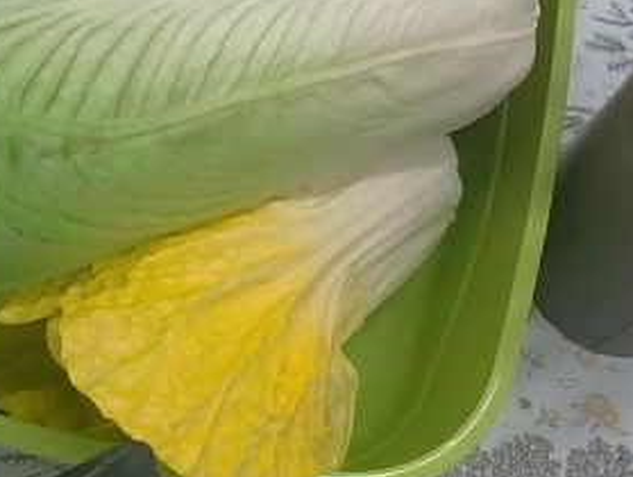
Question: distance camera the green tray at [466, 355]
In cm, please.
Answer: 33.4

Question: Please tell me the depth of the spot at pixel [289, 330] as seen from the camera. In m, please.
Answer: 0.269

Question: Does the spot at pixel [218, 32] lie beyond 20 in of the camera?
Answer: nope

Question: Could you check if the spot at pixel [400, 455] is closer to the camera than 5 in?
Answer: nope

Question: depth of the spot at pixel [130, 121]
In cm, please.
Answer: 24.6

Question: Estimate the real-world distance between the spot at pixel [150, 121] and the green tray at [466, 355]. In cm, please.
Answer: 15.2

